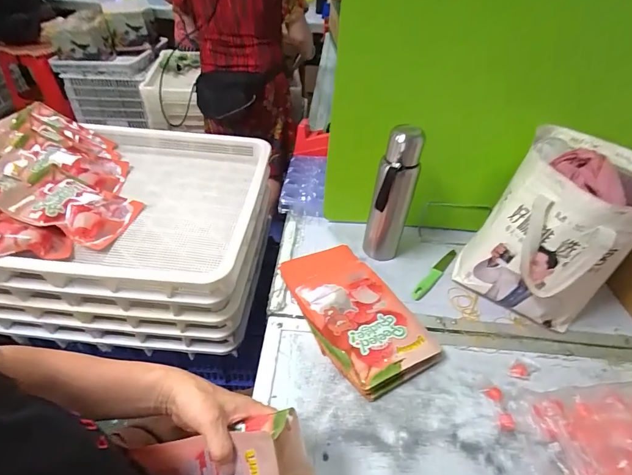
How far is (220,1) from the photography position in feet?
3.828

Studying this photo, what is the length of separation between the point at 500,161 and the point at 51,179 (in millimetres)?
953

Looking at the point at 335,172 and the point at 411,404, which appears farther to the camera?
the point at 335,172

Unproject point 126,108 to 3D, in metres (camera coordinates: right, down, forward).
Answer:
(-1.079, -0.730, 2.047)

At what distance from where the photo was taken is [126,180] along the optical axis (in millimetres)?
865

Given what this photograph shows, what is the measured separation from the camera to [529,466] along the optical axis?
19.20 inches

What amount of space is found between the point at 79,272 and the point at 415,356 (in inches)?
22.78

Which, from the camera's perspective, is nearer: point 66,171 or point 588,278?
point 588,278

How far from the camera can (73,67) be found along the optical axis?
1968 millimetres

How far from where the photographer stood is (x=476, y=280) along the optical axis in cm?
68.7

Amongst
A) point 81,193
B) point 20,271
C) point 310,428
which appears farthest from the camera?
point 81,193

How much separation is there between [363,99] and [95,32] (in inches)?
74.36

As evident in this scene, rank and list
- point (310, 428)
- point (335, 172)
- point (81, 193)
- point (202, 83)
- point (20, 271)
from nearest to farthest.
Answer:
1. point (310, 428)
2. point (20, 271)
3. point (81, 193)
4. point (335, 172)
5. point (202, 83)

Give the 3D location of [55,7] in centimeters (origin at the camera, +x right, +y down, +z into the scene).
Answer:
(-149.1, -131.4, 207.6)

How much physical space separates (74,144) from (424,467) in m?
0.986

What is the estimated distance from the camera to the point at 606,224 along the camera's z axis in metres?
0.501

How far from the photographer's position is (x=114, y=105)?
6.702ft

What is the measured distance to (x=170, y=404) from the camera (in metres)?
0.393

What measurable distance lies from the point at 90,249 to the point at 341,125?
25.16 inches

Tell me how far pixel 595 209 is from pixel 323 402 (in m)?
0.477

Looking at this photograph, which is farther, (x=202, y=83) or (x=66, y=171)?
(x=202, y=83)

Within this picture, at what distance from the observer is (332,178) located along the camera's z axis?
3.597 feet

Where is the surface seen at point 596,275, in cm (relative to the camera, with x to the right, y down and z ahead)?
(44.0, 5.9, 55.7)
